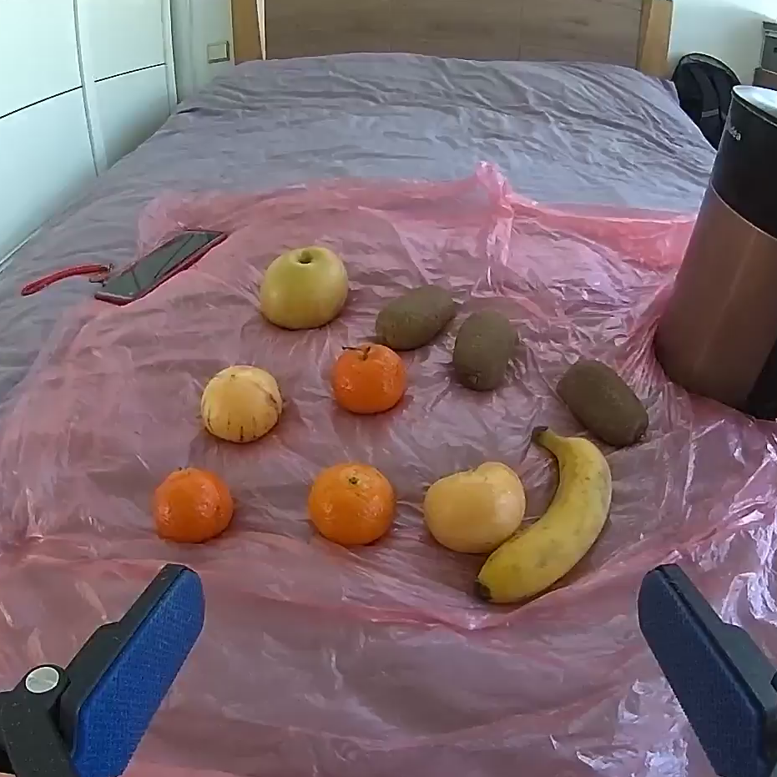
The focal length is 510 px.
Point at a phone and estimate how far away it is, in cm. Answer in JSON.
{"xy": [161, 264], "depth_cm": 50.2}
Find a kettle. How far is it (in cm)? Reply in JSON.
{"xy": [770, 259], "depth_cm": 26.3}
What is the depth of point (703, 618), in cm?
7.8
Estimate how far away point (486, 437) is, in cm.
31.7
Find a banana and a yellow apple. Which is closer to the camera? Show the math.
Banana: at (553, 517), depth ≈ 25.7 cm
Yellow apple: at (305, 288), depth ≈ 38.3 cm
Compare the depths: 25.7 < 38.3
Closer: banana
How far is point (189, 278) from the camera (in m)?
0.448
